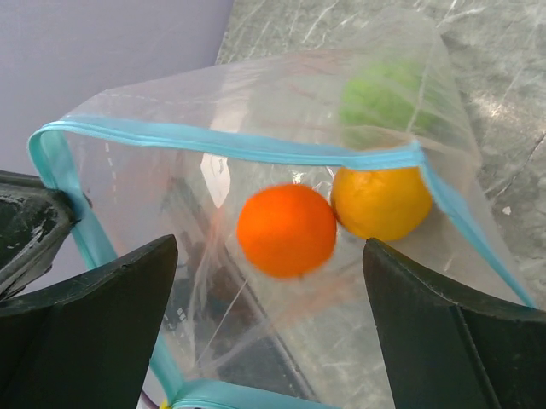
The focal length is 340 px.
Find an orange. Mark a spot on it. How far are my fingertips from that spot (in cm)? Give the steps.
Where the fingertips would meet: at (267, 244), depth ≈ 14.9 cm
Orange: at (287, 225), depth ≈ 23.4 cm
Ahead = object depth - fingertip depth = 23.4 - 14.9 = 8.5 cm
Right of the fingertips ≈ 1.1 cm
Down from the fingertips ≈ -0.3 cm
Straight-line distance = √(ahead² + right² + down²) = √(8.5² + 1.1² + (-0.3)²) = 8.6 cm
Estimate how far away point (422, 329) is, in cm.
8.6
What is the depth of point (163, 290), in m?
0.132
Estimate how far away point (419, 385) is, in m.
0.088
